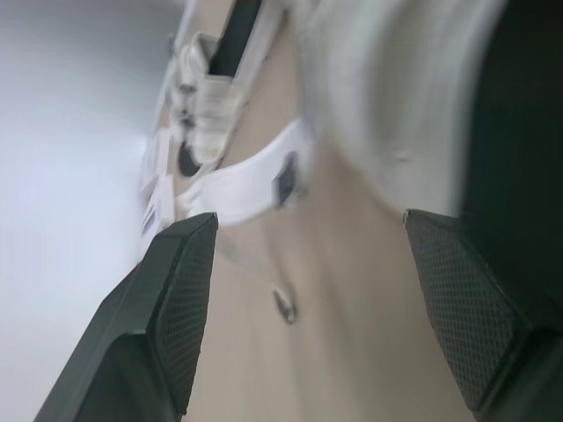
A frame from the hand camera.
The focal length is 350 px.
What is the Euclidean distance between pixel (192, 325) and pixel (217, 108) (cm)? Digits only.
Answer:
34.7
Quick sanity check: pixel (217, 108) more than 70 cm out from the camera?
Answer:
no
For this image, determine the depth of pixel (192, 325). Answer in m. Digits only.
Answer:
0.073
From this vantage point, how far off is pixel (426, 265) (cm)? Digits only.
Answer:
8.8
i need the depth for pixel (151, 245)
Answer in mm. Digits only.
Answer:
73
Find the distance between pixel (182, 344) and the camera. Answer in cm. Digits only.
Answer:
6.7
